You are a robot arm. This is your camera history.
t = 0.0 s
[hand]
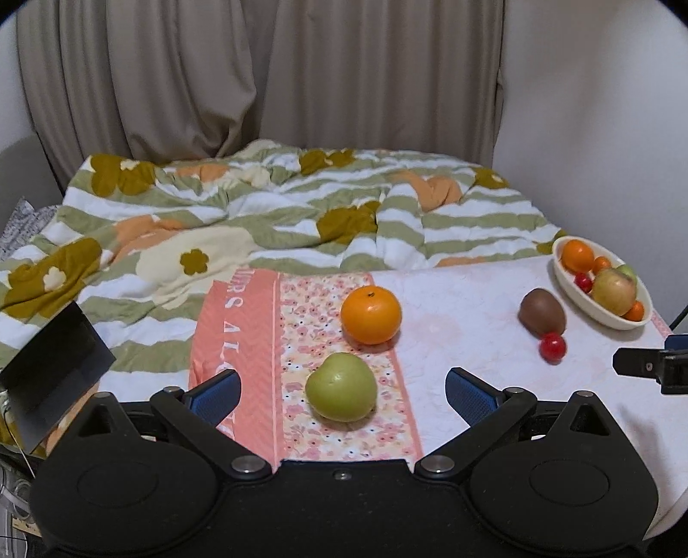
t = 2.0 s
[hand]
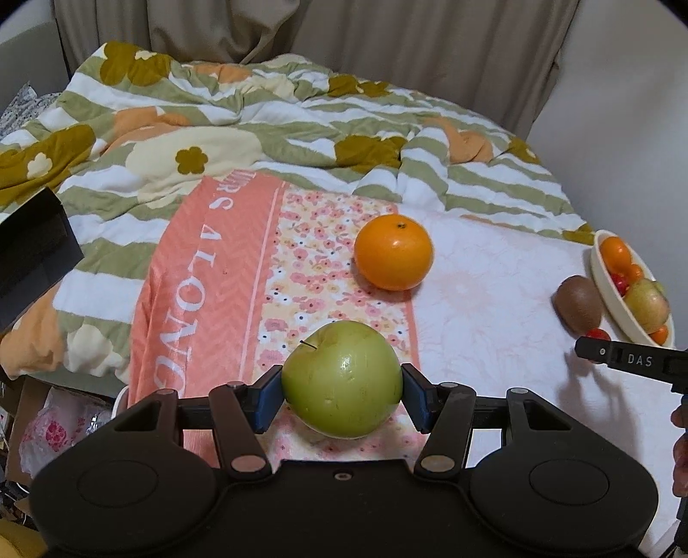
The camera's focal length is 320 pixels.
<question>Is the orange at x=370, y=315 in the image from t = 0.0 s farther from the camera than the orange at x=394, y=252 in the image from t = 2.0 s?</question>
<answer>Yes.</answer>
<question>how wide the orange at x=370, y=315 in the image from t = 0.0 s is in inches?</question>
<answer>About 2 inches.</answer>
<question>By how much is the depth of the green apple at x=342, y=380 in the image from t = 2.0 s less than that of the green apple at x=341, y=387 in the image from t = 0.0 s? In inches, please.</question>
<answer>4 inches.</answer>
